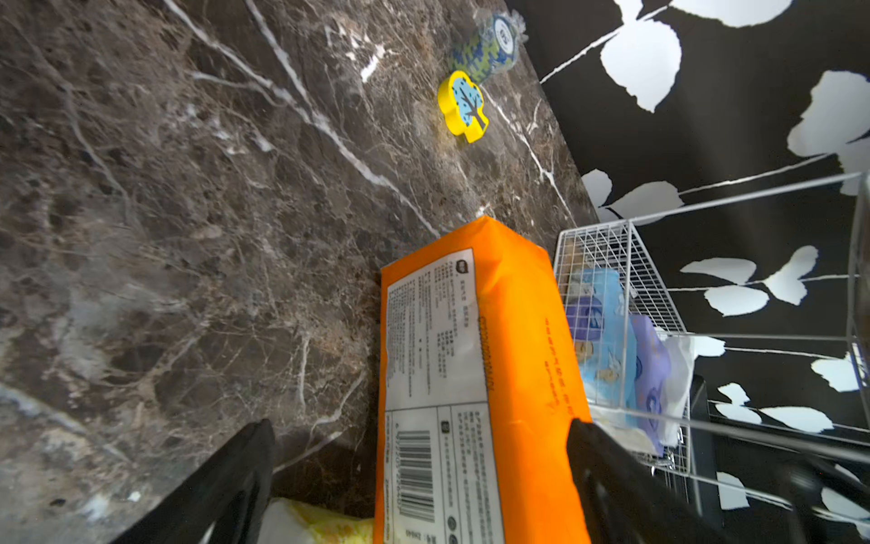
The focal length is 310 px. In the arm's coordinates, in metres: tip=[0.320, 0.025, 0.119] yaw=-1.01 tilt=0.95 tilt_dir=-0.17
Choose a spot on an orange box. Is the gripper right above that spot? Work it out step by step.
Orange box: pixel (470, 354)
Where the gripper would land: (300, 388)
Error right in the picture: about 0.046 m
Error up in the picture: about 0.019 m
Picture right, in the arm's axes = (cos(yaw), sin(yaw)) = (cos(-1.01), sin(-1.01)) = (0.532, -0.847)
Picture up, in the arm's axes = (-sin(yaw), cos(yaw)) = (0.847, 0.532)
Move = error right * picture right + error up * picture up = 0.046 * (0.532, -0.847) + 0.019 * (0.847, 0.532) = (0.041, -0.029) m
Target = tip + move = (0.320, 0.025) + (0.041, -0.029) = (0.361, -0.004) m
Distance to move = sqrt(0.041^2 + (-0.029)^2) = 0.050 m
Lined up (within 0.02 m)? 0.050 >= 0.02, so no
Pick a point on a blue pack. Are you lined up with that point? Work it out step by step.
Blue pack: pixel (598, 330)
Where the gripper would land: (300, 388)
Error right in the picture: about 0.279 m
Error up in the picture: about 0.027 m
Picture right, in the arm's axes = (cos(yaw), sin(yaw)) = (cos(-1.01), sin(-1.01)) = (0.532, -0.847)
Picture up, in the arm's axes = (-sin(yaw), cos(yaw)) = (0.847, 0.532)
Move = error right * picture right + error up * picture up = 0.279 * (0.532, -0.847) + 0.027 * (0.847, 0.532) = (0.171, -0.222) m
Target = tip + move = (0.320, 0.025) + (0.171, -0.222) = (0.491, -0.197) m
Distance to move = sqrt(0.171^2 + (-0.222)^2) = 0.280 m
Lined up (within 0.02 m)? 0.280 >= 0.02, so no
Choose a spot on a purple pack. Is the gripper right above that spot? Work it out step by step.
Purple pack: pixel (652, 358)
Where the gripper would land: (300, 388)
Error right in the picture: about 0.389 m
Error up in the picture: about -0.006 m (as if seen from straight overhead; perspective puts the point's pixel above the landing spot)
Picture right, in the arm's axes = (cos(yaw), sin(yaw)) = (cos(-1.01), sin(-1.01)) = (0.532, -0.847)
Picture up, in the arm's axes = (-sin(yaw), cos(yaw)) = (0.847, 0.532)
Move = error right * picture right + error up * picture up = 0.389 * (0.532, -0.847) + (-0.006) * (0.847, 0.532) = (0.202, -0.333) m
Target = tip + move = (0.320, 0.025) + (0.202, -0.333) = (0.522, -0.308) m
Distance to move = sqrt(0.202^2 + (-0.333)^2) = 0.389 m
Lined up (within 0.02 m)? 0.389 >= 0.02, so no
